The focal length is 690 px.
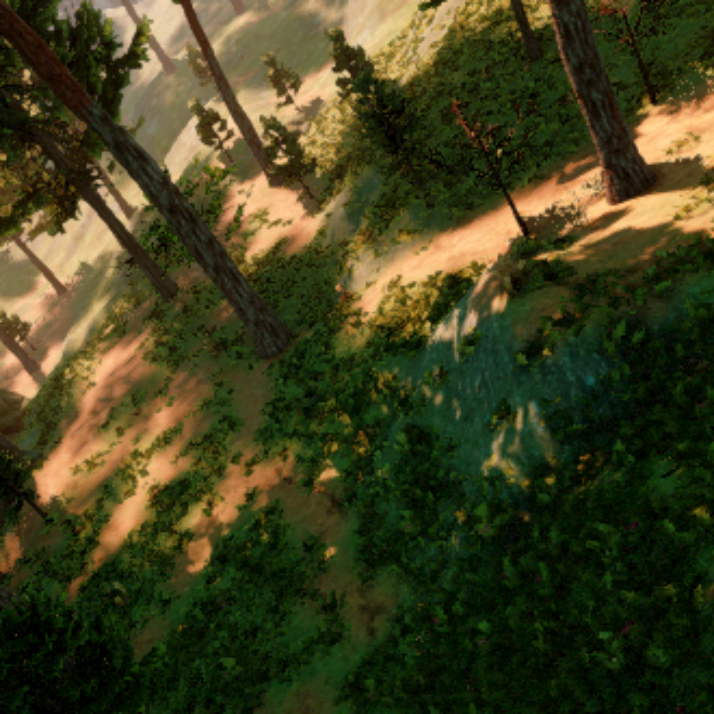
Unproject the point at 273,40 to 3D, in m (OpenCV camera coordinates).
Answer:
(-6.34, -22.65, 55.24)

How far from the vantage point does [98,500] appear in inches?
849

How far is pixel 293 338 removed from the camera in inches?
917

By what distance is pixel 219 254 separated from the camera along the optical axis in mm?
21901

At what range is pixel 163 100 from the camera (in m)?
67.3

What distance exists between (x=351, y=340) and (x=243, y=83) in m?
38.7

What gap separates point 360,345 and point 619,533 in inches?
464

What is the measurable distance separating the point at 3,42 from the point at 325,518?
22764 millimetres

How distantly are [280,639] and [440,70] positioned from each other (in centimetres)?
2184

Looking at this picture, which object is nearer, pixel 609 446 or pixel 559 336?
pixel 609 446

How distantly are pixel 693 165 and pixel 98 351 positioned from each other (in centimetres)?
2540

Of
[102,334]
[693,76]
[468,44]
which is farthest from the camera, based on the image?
[102,334]

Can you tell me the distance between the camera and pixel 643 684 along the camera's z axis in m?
5.82

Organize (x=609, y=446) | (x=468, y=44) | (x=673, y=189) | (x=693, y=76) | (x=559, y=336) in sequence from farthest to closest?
(x=468, y=44) → (x=693, y=76) → (x=673, y=189) → (x=559, y=336) → (x=609, y=446)

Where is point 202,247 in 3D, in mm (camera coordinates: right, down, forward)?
(-4758, -3129, 21655)

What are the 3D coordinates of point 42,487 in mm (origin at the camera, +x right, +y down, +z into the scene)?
(-11472, 4840, 24240)

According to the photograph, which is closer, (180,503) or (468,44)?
(180,503)

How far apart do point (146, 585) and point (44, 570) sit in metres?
5.40

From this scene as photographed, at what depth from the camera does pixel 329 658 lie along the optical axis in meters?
11.8

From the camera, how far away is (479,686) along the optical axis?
28.4 feet

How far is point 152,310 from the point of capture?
31.8 m

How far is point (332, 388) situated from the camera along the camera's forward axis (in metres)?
18.6

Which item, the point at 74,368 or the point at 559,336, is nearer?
the point at 559,336
